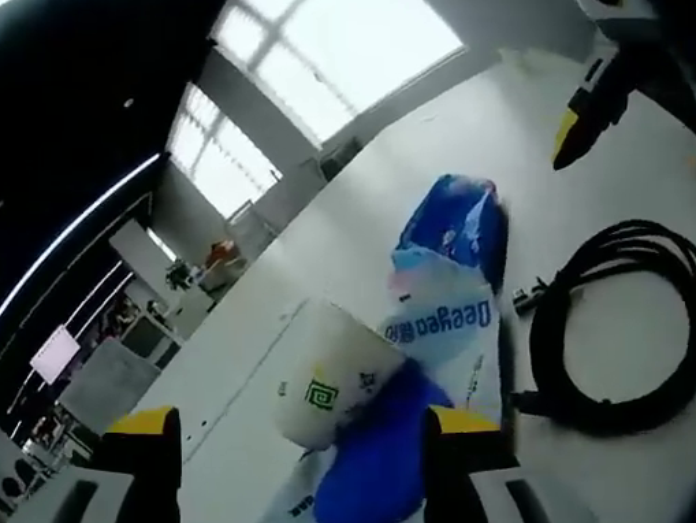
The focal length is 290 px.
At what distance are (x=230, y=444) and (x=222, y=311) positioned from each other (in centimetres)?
56.7

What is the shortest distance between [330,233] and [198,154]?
3887 mm

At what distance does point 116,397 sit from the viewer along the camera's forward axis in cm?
84.9

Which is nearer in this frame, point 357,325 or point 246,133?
point 357,325

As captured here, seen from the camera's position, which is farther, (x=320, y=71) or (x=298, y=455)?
(x=320, y=71)

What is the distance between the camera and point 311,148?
2685 mm

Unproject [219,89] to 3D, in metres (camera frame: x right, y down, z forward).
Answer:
(-1.332, -1.929, 2.566)

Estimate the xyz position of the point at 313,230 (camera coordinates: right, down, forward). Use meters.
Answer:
(-0.087, -0.079, 0.744)

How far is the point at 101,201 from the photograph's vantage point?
112.11 inches

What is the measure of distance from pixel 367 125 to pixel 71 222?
3755 mm

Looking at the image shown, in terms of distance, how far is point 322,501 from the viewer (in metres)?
0.12

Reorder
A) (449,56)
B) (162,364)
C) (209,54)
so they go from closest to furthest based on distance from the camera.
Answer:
(449,56) < (162,364) < (209,54)

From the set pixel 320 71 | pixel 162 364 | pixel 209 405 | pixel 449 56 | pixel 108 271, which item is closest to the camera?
pixel 209 405

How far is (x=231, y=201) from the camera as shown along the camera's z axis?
13.096 feet

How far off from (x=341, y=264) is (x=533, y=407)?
14.31 inches

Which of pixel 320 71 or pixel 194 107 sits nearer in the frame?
pixel 320 71

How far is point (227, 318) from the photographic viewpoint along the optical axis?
661 millimetres

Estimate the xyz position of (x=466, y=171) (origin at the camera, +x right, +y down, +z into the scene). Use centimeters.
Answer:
(18.1, -13.3, 39.5)

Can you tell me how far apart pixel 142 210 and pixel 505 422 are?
637.6cm

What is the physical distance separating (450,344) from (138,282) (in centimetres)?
572.5

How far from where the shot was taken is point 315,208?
1.01 metres

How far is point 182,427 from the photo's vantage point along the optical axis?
1.119ft

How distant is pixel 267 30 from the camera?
73.94 inches
